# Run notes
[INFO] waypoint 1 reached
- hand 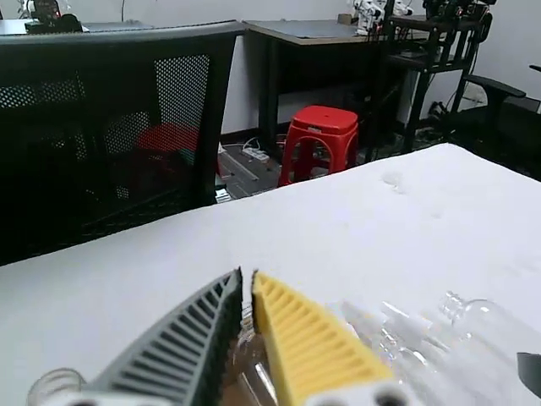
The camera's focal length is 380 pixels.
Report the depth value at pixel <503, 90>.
1.45 metres
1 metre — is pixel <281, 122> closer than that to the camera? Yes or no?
No
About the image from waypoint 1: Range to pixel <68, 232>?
0.69 metres
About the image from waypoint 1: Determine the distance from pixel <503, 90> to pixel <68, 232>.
1.53 metres
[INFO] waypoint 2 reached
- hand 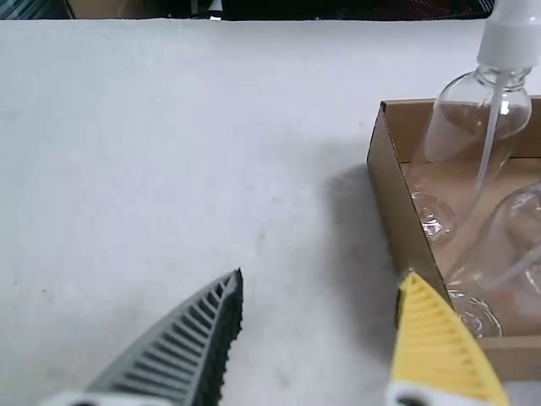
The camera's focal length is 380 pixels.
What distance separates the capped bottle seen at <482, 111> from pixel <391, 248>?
0.10 metres
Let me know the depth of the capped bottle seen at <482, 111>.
0.18 metres
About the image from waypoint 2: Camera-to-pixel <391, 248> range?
0.25 metres
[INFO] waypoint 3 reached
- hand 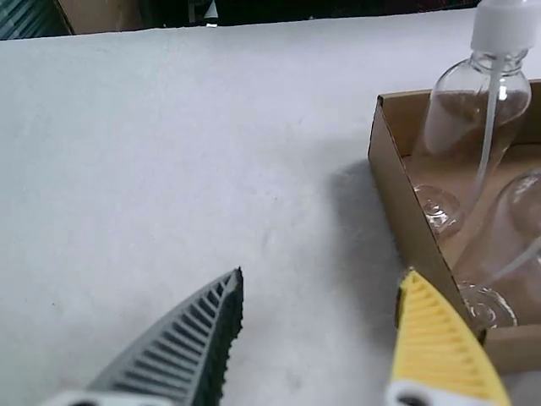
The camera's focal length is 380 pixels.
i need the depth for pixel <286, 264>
0.25 metres
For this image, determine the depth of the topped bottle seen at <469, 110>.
0.18 metres
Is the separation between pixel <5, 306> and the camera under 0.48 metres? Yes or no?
Yes
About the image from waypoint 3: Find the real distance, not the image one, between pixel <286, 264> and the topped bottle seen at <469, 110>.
0.14 metres
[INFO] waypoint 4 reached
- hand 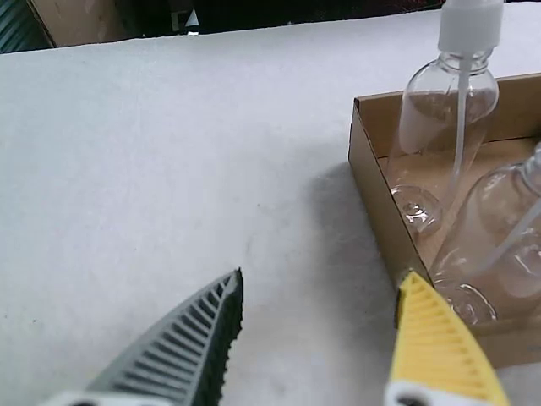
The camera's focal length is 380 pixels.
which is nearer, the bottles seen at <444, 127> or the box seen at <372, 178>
The bottles
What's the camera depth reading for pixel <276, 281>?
0.24 metres
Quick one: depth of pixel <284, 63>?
0.40 metres
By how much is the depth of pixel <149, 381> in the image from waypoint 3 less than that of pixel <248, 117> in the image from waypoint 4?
0.27 metres
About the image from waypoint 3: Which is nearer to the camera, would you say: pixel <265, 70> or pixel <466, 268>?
Pixel <466, 268>
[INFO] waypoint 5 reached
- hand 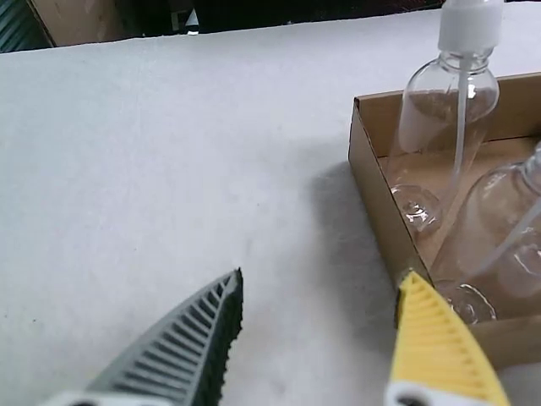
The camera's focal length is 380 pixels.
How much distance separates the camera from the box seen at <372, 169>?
0.24 metres
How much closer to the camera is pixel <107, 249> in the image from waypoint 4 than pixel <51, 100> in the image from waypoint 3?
0.12 metres
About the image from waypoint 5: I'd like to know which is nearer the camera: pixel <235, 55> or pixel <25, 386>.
Pixel <25, 386>
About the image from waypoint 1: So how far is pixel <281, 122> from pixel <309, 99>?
0.24 metres
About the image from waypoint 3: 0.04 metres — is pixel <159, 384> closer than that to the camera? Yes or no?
No
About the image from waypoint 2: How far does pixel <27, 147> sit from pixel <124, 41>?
0.18 metres
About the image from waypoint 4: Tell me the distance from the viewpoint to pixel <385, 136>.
0.28 metres
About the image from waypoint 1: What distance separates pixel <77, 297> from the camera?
0.42 metres
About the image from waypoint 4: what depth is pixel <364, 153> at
0.25 metres
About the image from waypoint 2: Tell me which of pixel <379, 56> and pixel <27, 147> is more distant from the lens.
Pixel <379, 56>
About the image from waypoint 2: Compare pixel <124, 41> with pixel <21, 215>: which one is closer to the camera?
Pixel <21, 215>
